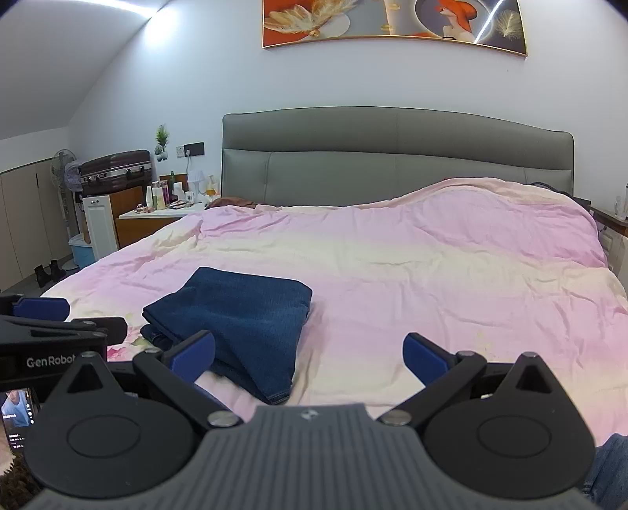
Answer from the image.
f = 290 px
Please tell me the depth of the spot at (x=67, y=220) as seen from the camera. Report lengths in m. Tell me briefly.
Roughly 2.19 m.
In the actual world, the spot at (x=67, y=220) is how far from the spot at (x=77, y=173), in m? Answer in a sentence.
I get 0.81 m.
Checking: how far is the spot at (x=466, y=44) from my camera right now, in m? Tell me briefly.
About 1.05 m from the camera.
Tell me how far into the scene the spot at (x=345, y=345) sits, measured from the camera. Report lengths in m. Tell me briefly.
Around 0.47 m.
